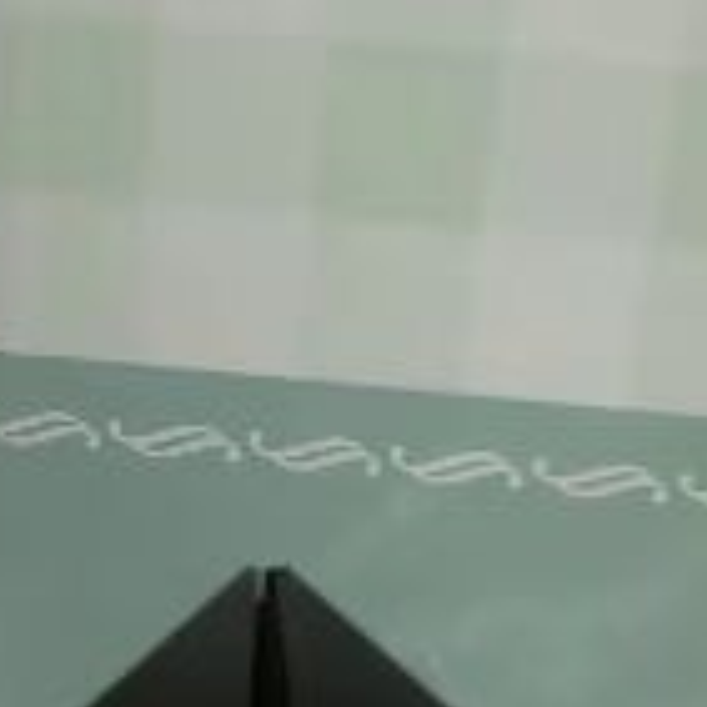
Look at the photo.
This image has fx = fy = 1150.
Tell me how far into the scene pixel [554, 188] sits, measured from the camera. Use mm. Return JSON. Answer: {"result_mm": 279}
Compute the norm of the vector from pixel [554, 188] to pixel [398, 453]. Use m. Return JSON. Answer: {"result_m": 0.076}
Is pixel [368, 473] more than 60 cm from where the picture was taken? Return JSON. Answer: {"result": false}
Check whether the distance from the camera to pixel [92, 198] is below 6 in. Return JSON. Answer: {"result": false}
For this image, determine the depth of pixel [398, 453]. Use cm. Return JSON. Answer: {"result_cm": 29.5}
